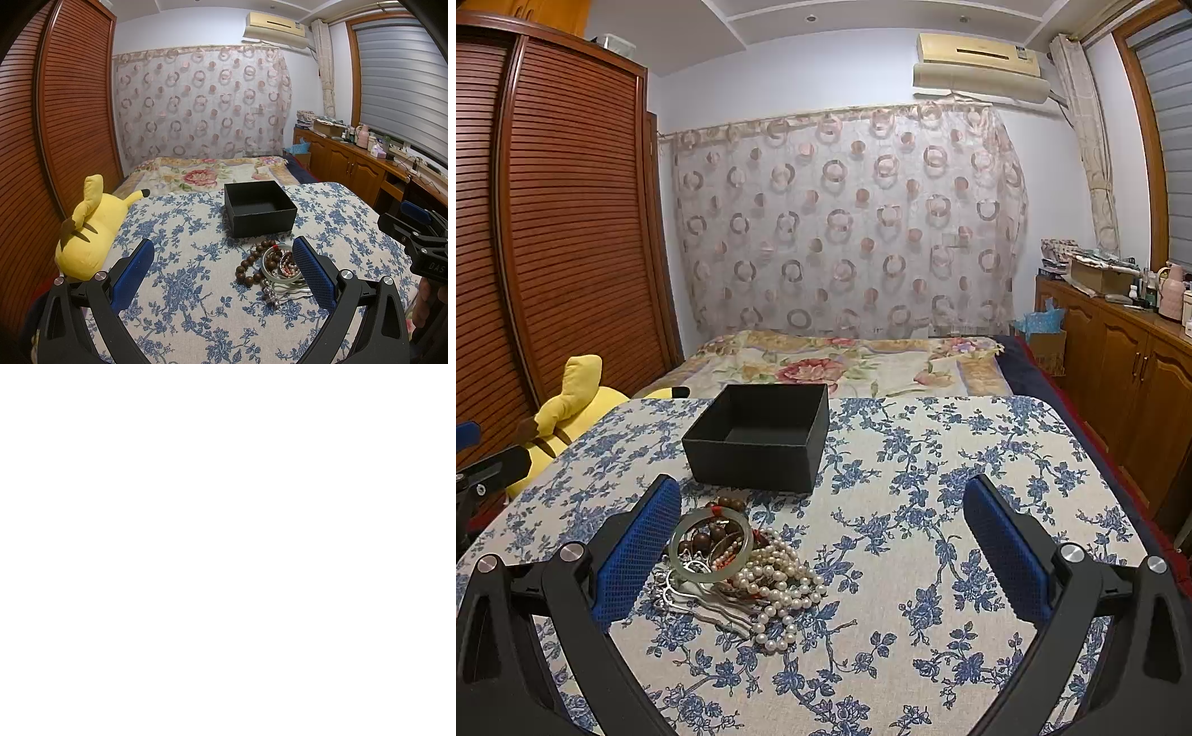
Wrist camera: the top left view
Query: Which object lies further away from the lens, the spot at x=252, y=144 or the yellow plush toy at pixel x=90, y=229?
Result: Farther: the spot at x=252, y=144
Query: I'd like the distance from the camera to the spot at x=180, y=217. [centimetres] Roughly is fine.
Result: Roughly 39 cm from the viewpoint.
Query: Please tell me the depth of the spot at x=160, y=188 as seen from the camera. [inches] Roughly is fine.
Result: The camera is 42 in from the spot at x=160, y=188.
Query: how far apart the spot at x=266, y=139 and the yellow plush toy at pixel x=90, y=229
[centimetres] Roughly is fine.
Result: I'd say 222 cm.
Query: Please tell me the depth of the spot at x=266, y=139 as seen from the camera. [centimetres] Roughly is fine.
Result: Approximately 222 cm.
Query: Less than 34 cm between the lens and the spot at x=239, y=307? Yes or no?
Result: yes
